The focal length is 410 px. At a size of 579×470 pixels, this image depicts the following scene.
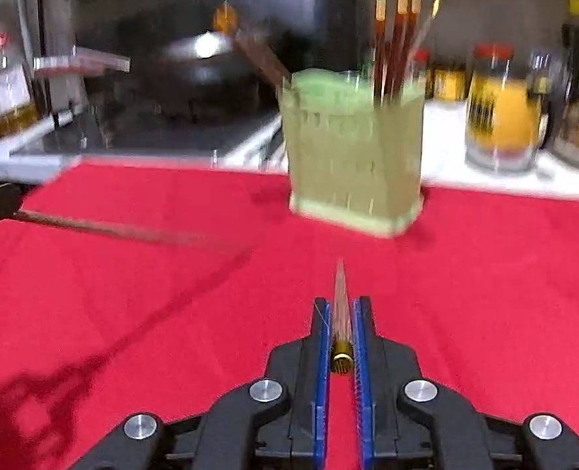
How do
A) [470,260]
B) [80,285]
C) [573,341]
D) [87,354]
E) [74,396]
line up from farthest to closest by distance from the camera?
1. [80,285]
2. [470,260]
3. [87,354]
4. [74,396]
5. [573,341]

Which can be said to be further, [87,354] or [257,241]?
[257,241]

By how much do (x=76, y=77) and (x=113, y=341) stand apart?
4.086ft

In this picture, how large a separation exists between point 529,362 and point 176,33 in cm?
107.3

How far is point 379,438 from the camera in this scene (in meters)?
0.07

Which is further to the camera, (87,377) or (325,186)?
(325,186)

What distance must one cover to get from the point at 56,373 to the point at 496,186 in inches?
20.25

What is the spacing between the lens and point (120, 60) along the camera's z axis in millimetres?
631

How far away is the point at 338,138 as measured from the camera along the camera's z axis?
37.3 cm

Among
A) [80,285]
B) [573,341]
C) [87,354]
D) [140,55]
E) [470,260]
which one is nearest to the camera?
[573,341]

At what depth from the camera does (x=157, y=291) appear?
0.36 metres

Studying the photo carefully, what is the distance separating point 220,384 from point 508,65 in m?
0.50

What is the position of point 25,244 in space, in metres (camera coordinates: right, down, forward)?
(-0.361, 0.018, 0.467)

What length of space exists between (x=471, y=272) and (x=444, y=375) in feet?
0.38

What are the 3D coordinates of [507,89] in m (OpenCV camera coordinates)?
(0.260, -0.175, 0.413)

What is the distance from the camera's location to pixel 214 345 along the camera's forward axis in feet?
0.98

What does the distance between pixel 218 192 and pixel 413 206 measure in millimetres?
247

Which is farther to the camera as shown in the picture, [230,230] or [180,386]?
[230,230]

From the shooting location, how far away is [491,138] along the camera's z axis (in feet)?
1.48

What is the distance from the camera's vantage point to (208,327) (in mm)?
318

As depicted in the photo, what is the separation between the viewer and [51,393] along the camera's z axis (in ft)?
0.87

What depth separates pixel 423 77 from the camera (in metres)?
0.74

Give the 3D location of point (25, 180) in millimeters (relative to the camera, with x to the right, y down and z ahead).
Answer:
(-669, -124, 855)
